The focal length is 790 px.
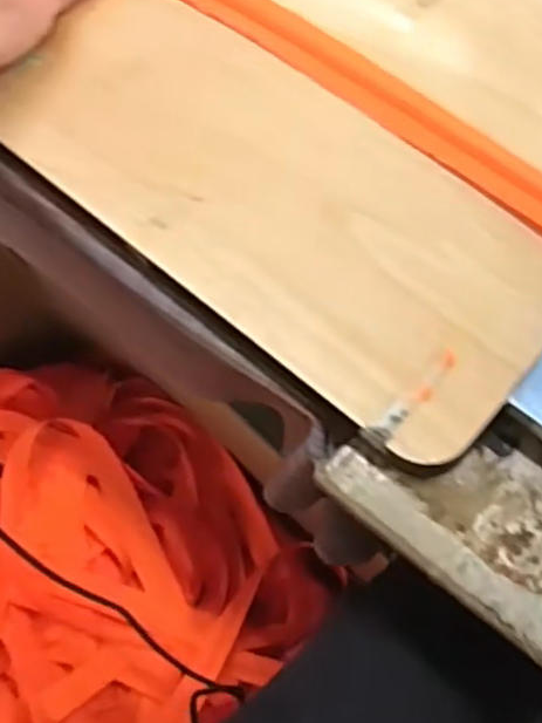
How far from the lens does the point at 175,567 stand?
84.5cm

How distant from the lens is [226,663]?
0.824m

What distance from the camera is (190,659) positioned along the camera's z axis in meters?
0.829

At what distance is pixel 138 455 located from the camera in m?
0.892

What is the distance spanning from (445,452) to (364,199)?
0.489 feet

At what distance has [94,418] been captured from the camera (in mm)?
907

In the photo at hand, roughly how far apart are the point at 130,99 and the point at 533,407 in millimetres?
288

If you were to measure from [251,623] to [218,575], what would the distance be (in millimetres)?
61

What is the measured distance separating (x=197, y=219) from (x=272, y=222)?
0.040 m

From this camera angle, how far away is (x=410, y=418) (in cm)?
36.6

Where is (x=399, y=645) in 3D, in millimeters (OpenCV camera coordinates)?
(81, 177, 479)

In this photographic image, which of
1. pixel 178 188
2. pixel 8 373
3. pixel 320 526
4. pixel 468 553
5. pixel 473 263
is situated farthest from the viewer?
pixel 8 373

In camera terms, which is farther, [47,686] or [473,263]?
[47,686]

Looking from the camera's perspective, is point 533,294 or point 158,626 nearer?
point 533,294

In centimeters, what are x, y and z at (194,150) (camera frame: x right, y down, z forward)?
(-3.8, -11.5, 45.9)

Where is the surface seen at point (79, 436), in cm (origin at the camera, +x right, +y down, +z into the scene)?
(-19.5, 8.2, 88.6)

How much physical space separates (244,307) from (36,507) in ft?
1.785

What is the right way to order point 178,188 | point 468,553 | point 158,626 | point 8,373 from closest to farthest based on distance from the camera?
point 468,553 → point 178,188 → point 158,626 → point 8,373

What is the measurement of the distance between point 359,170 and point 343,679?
305mm

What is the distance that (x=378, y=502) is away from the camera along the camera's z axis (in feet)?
1.233

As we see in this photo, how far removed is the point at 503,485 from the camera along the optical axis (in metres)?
0.370

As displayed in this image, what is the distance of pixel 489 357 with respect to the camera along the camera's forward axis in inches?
14.86

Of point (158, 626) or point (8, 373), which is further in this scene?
point (8, 373)
